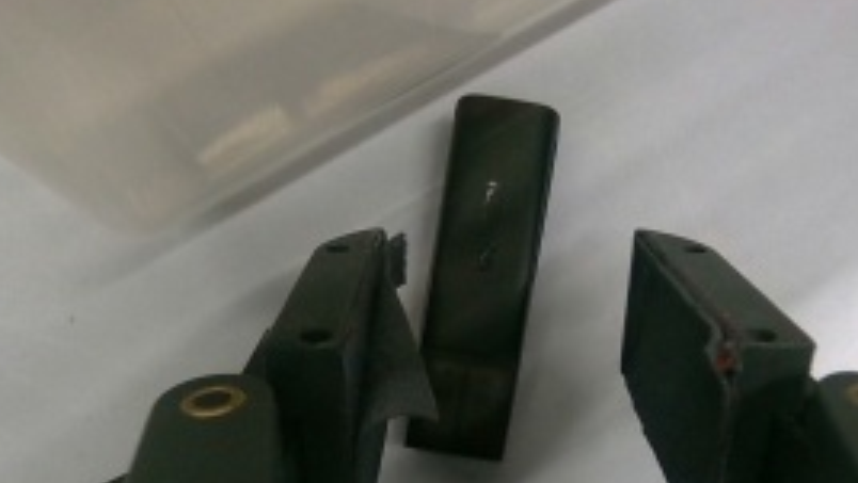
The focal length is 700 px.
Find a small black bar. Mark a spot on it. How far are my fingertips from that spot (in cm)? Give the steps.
Where the fingertips would meet: pixel (504, 303), depth: about 10.8 cm
Small black bar: pixel (501, 167), depth: about 11.0 cm
Forward = object depth - fingertip depth = 11.0 - 10.8 = 0.2 cm
Right of the fingertips: about 0.0 cm
Down from the fingertips: about -2.2 cm
Total distance = sqrt(forward^2 + right^2 + down^2) = sqrt(0.2^2 + 0.0^2 + (-2.2)^2) = 2.2 cm
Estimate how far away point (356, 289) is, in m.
0.082
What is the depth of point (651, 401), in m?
0.096
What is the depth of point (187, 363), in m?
0.116
